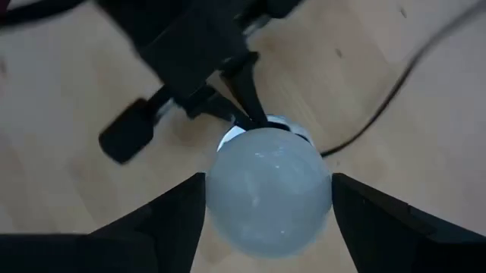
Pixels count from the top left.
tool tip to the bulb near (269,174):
0.012 m
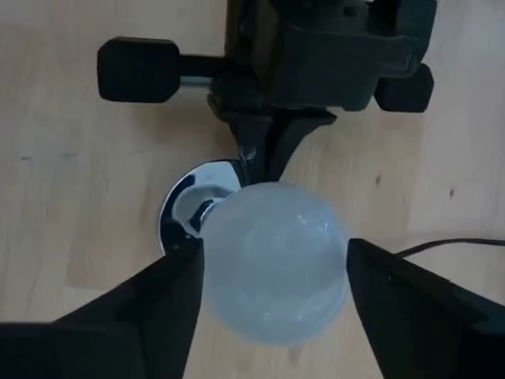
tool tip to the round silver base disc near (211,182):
0.144 m
